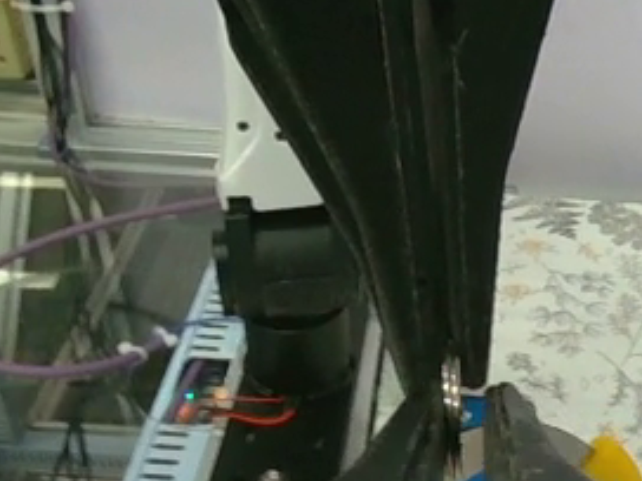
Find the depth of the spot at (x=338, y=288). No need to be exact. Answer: About 49 cm
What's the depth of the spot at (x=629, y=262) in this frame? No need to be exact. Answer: About 67 cm
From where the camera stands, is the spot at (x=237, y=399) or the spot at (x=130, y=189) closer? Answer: The spot at (x=237, y=399)
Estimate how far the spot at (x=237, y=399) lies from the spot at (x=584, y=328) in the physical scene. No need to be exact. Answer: About 24 cm
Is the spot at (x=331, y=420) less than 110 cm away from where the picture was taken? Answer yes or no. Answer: Yes
